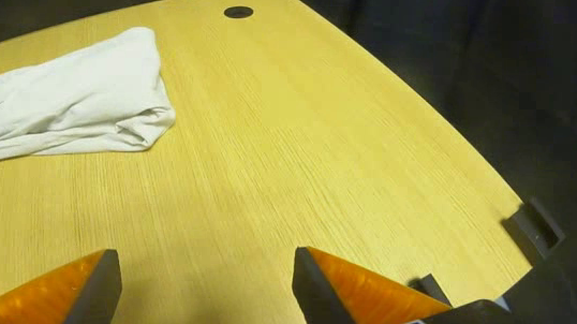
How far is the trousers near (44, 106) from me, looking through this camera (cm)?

35.0

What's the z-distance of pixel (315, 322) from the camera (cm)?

12.2

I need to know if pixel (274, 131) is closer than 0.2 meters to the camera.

no

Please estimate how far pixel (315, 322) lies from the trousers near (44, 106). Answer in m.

0.419

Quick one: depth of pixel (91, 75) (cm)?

38.4

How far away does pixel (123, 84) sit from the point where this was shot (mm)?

384

